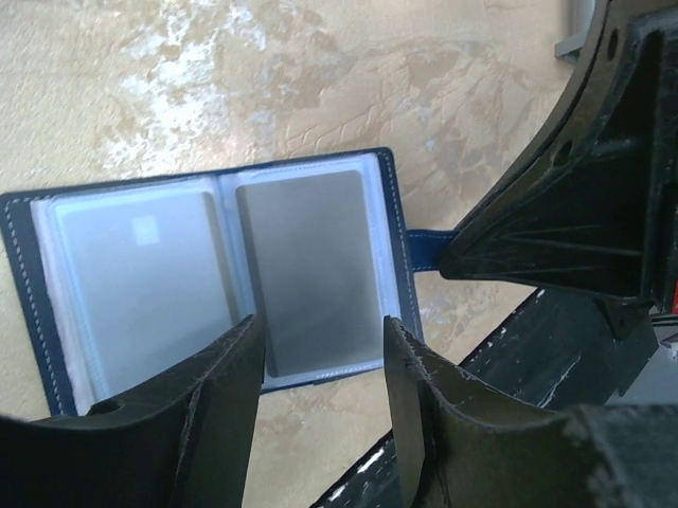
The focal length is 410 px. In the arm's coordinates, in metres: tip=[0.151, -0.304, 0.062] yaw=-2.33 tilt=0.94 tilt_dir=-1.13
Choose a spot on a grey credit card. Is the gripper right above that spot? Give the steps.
Grey credit card: at (307, 270)
Going straight down, the gripper lands at: (300, 318)
Error right in the image ≈ 0.004 m
Error up in the image ≈ 0.019 m
Image right, in the arm's axes = (cos(yaw), sin(yaw)) = (cos(-2.33), sin(-2.33)) = (-0.688, -0.725)
Image up, in the arm's axes = (-sin(yaw), cos(yaw)) = (0.725, -0.688)
Move = error right × image right + error up × image up = 0.004 × (-0.688, -0.725) + 0.019 × (0.725, -0.688) = (0.011, -0.016) m
New position = tip + move = (0.151, -0.304) + (0.011, -0.016) = (0.162, -0.320) m
Distance to move = √(0.011² + (-0.016)²) = 0.019 m
Lined up (within 0.02 m)? 0.019 < 0.02, so yes
